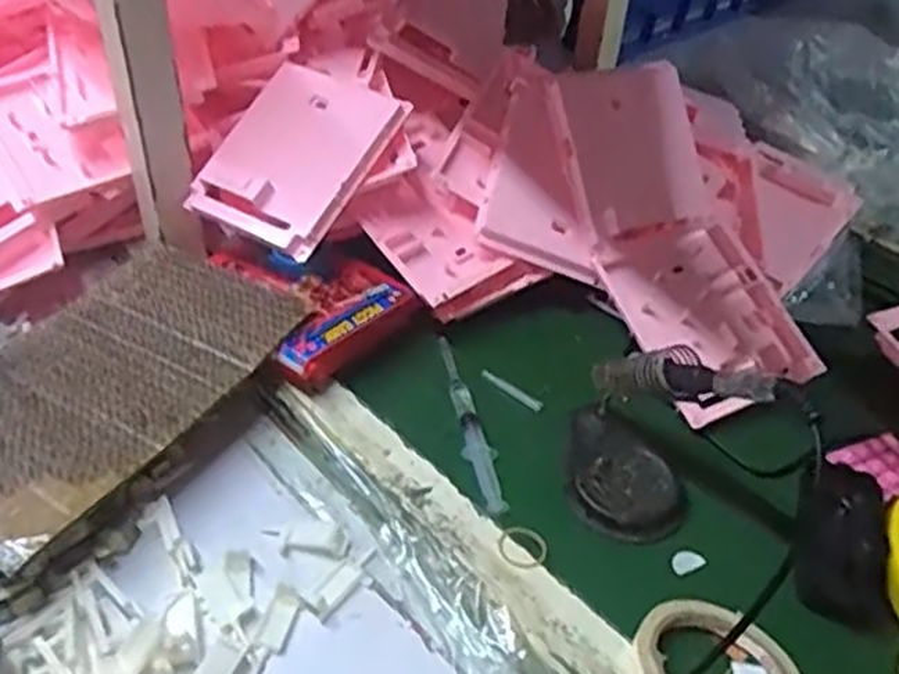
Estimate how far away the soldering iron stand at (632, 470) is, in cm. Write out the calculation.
Opposite edges: (638, 352), (620, 540)
Physical size ≈ 12.4 cm
Size in the image = √((638 - 620)² + (540 - 352)²) = 189 px
Focal length ≈ 850 px
Distance from the camera = focal length × physical size / size in the image = 850 × 12.4 / 189 = 55.8 cm
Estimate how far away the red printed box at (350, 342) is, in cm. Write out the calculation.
Opposite edges: (284, 378), (420, 300)
Physical size ≈ 11.9 cm
Size in the image = √((420 - 284)² + (378 - 300)²) = 157 px
Distance from the camera = focal length × physical size / size in the image = 850 × 11.9 / 157 = 64.4 cm
